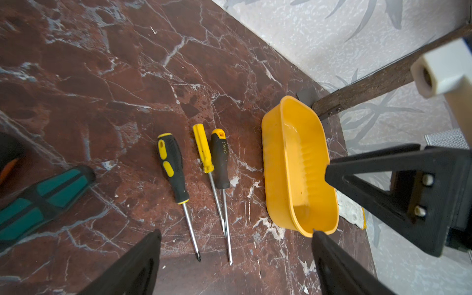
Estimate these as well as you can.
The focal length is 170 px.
Right now, the orange-and-black handle at column 220, row 151 is 160 mm from the gripper tips.
Only counting the approach direction, the black-and-yellow screwdriver at column 168, row 146 is forward of the fingertip plane by 116 mm.
Relative to the jaws, the side-to-side position of the black-and-yellow screwdriver at column 168, row 146 is 81 mm to the left.
